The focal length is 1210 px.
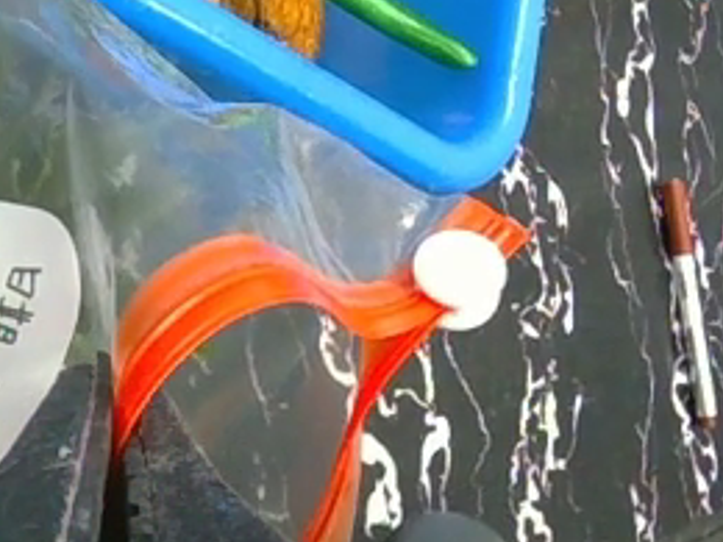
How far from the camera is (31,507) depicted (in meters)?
0.093

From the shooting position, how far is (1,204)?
0.501 feet

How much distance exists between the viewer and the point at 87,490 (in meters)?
0.100

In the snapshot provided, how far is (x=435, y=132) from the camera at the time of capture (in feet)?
1.320

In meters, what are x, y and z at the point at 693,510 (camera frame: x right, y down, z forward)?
(0.183, 0.135, 0.733)

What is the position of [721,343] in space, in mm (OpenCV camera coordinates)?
(207, 42, 763)

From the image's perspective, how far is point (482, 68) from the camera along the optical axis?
40.9 centimetres

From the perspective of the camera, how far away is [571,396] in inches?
25.51

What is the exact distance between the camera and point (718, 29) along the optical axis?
0.781m

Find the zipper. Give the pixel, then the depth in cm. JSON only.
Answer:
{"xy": [240, 287], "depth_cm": 14.0}

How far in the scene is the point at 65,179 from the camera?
6.14 inches

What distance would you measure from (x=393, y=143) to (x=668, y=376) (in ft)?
1.313
